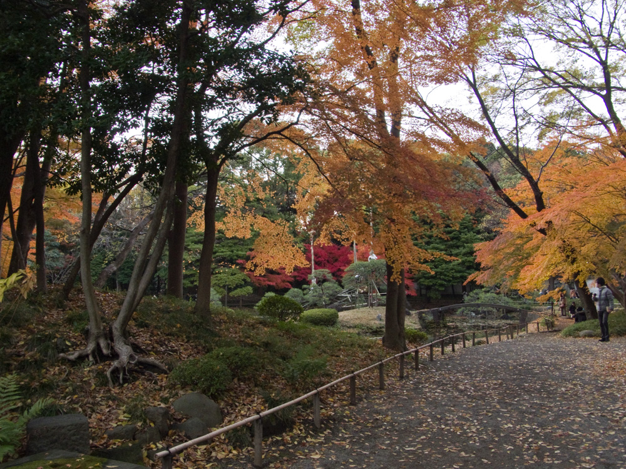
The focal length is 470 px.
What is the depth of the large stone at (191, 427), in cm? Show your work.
Opposite edges: (184, 435), (204, 422)
Physical size ≈ 25.7 cm
Apparent size = √((204 − 184)² + (435 − 422)²) = 24 px
Depth = focal length × physical size / apparent size = 470 × 25.7 / 24 = 503.3 cm
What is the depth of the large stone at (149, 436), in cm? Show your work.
Opposite edges: (135, 440), (159, 430)
Physical size ≈ 26.0 cm
Apparent size = √((159 − 135)² + (440 − 430)²) = 26 px
Depth = focal length × physical size / apparent size = 470 × 26.0 / 26 = 470.0 cm
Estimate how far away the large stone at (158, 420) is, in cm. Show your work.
Opposite edges: (146, 408), (167, 434)
Physical size ≈ 36.1 cm
Apparent size = √((167 − 146)² + (434 − 408)²) = 33 px
Depth = focal length × physical size / apparent size = 470 × 36.1 / 33 = 514.2 cm
